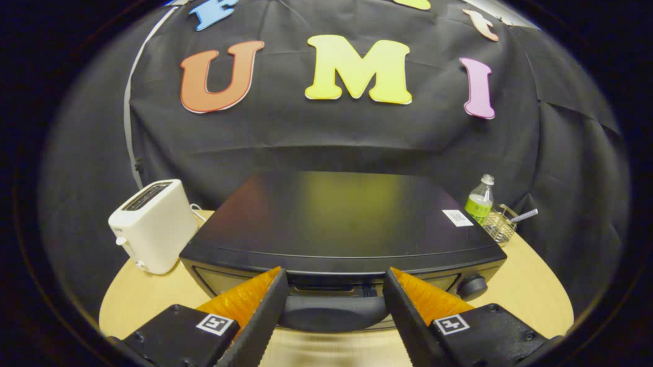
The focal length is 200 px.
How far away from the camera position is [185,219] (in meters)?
0.399

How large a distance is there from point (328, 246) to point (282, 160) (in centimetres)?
48.2

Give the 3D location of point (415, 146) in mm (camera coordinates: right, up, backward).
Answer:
(292, 144, -601)

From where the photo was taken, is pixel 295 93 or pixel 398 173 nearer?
pixel 295 93

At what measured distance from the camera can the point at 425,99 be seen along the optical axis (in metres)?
0.548

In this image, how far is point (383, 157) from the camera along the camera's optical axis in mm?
612

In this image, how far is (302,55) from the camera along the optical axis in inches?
19.42

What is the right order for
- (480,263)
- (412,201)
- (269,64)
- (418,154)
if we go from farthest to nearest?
(418,154), (269,64), (412,201), (480,263)

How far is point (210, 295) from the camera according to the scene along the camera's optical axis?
15.9cm

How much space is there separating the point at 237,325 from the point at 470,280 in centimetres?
20.7

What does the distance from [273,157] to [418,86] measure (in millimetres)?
547

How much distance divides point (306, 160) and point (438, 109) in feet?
1.614

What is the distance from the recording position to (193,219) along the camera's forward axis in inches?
17.23

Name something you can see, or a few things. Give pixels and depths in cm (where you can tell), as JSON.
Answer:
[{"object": "worktop", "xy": [530, 288]}, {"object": "toaster oven", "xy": [341, 220], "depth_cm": 20.0}]

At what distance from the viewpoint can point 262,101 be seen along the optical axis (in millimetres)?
537

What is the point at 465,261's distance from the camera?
0.440 feet

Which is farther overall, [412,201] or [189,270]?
[412,201]

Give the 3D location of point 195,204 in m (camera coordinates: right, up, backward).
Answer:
(-0.494, -0.077, -0.623)
